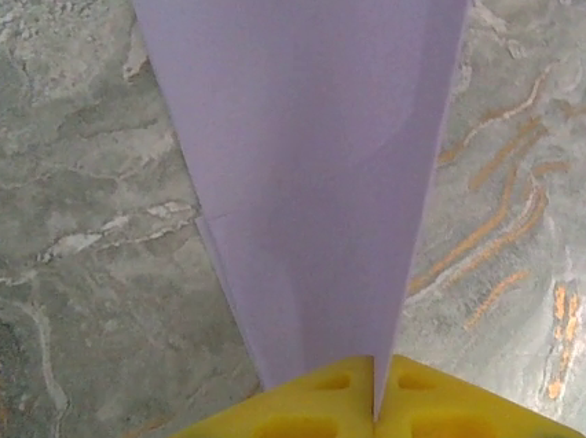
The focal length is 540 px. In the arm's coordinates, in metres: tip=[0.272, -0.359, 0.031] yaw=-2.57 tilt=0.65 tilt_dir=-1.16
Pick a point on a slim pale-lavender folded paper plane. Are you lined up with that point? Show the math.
Slim pale-lavender folded paper plane: at (315, 102)
Spot straight below the gripper: (363, 376)
Offset right in the image ≈ -0.010 m
Offset up in the image ≈ 0.054 m
Image right, in the arm's axes = (cos(yaw), sin(yaw)) = (cos(-2.57), sin(-2.57)) = (-0.841, -0.541)
Image up, in the arm's axes = (-sin(yaw), cos(yaw)) = (0.541, -0.841)
Move = offset right × image right + offset up × image up = -0.010 × (-0.841, -0.541) + 0.054 × (0.541, -0.841) = (0.038, -0.040) m
New position = tip + move = (0.272, -0.359) + (0.038, -0.040) = (0.310, -0.399) m
Distance to move = √(0.038² + (-0.040)²) = 0.055 m
Lined up (within 0.02 m)? 0.055 ≥ 0.02, so no
